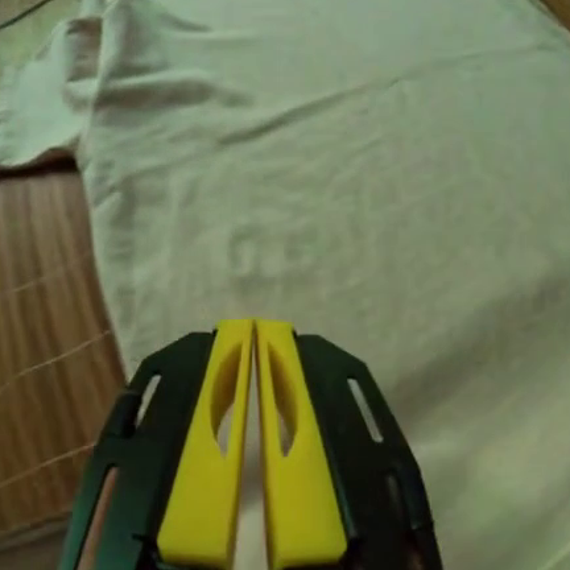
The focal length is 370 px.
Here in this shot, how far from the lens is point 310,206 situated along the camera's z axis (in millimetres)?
514

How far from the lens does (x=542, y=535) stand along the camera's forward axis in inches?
13.49

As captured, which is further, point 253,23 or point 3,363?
point 253,23

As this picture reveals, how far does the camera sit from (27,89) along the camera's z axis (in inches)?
26.41

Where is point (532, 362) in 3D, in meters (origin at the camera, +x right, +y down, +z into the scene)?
(0.334, 0.092, 0.430)

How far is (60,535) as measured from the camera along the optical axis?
1.172 ft

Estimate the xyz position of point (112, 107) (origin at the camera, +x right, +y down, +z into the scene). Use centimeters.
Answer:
(-30.0, -32.9, 58.7)

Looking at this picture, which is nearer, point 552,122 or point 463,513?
point 463,513

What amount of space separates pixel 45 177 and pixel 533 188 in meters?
0.821

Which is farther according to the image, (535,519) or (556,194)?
(556,194)

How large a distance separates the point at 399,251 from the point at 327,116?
253mm

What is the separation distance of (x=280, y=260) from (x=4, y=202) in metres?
0.533

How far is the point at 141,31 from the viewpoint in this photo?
0.671 meters

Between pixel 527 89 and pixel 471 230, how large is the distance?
0.383 metres

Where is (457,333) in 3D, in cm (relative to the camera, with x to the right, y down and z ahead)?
(22.0, 5.6, 44.3)

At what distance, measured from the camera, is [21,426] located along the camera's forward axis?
0.412 metres

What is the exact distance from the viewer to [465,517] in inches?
14.66

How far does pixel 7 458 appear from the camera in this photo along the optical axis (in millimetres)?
394

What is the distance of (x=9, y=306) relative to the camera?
483 mm

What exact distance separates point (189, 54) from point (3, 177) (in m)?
0.437

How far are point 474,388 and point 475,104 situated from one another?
47.2 centimetres
